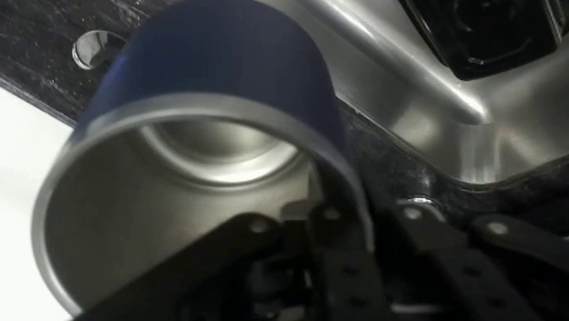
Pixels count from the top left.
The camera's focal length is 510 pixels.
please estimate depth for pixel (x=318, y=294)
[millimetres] 98
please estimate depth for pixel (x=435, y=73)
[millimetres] 641
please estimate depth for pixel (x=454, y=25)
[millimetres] 559
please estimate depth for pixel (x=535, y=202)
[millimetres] 601
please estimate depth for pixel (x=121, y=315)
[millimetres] 91
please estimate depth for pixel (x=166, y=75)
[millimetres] 126
